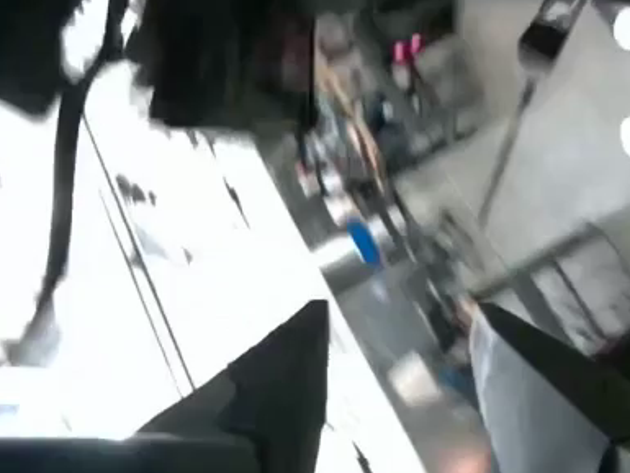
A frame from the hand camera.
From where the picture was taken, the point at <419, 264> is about 14 feet away.
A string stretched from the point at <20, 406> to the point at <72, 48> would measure 12 feet.
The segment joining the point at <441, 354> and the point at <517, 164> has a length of 5 feet.
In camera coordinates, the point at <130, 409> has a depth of 12 feet.
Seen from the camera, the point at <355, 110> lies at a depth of 12 feet.
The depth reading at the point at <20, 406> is 11 feet.
